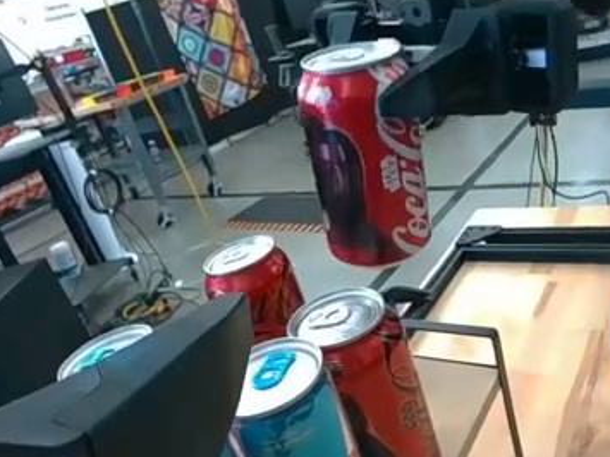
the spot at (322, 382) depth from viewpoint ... 0.24 m
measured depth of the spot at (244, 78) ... 5.98 m
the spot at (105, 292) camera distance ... 3.47 m
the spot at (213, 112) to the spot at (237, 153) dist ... 0.63 m
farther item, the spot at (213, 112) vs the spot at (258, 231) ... the spot at (213, 112)
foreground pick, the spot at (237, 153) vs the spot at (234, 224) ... the spot at (234, 224)
